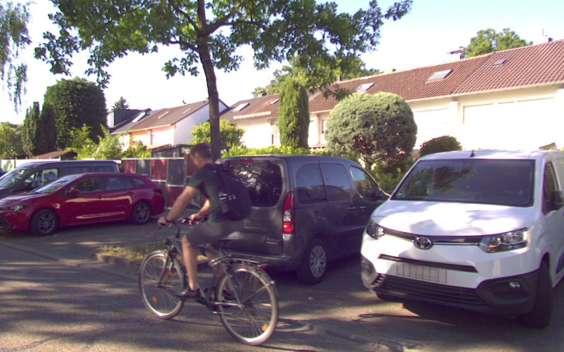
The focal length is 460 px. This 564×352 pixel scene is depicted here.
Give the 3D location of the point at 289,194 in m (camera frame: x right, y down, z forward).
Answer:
(0.05, 0.15, 4.00)

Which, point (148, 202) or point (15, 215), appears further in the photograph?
point (148, 202)

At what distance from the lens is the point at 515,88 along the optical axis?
22.8 m

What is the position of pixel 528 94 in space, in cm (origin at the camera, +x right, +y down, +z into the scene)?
(1157, -381, 2313)

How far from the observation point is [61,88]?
3316cm

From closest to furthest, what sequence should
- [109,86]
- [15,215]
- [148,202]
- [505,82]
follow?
[109,86] → [15,215] → [148,202] → [505,82]

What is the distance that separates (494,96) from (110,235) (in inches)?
806

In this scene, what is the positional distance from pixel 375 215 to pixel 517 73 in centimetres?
2242

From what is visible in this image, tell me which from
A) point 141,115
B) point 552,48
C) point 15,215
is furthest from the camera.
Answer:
point 141,115

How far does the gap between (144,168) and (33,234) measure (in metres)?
7.04

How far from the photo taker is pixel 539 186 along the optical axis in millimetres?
5330

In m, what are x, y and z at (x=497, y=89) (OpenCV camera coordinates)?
(10.40, -4.14, 23.64)

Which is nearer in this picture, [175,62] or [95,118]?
[175,62]

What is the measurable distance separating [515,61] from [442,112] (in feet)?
14.7

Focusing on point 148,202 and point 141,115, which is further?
point 141,115

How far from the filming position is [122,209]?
1198 centimetres

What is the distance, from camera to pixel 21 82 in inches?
680

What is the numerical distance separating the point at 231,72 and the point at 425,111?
18844 mm

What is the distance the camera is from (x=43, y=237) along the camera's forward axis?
34.0 ft

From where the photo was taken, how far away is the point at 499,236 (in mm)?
4588

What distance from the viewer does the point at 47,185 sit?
38.4 ft

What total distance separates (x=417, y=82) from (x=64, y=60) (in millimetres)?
25336

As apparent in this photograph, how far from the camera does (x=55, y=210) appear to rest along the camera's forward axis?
10599 millimetres
